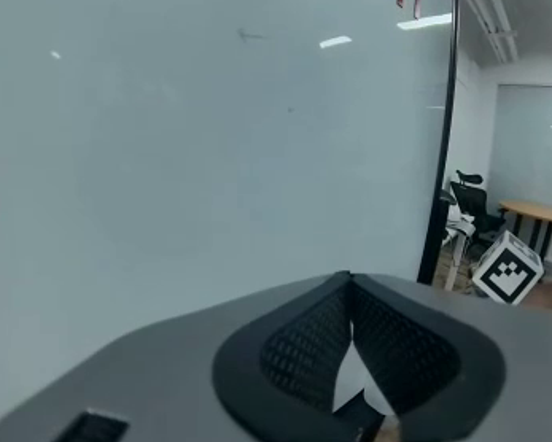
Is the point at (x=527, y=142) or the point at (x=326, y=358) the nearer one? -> the point at (x=326, y=358)
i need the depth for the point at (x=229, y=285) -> 15.9 centimetres
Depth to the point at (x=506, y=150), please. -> 217.9 centimetres
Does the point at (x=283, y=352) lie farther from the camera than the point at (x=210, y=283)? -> no
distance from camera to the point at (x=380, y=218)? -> 23.1 centimetres
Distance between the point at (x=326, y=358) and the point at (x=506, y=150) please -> 378.9 centimetres
